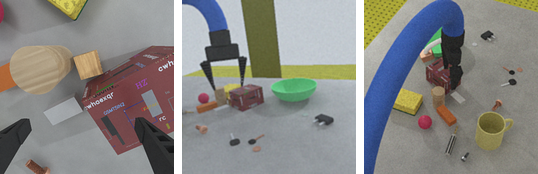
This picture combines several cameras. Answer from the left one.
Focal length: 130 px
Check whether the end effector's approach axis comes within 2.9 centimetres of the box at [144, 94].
No
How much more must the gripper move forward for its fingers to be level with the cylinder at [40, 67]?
0.9 centimetres
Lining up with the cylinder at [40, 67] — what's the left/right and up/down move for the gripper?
Left by 3.2 centimetres, then up by 4.6 centimetres
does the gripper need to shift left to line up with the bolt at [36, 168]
Yes
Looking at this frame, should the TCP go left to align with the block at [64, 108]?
Yes
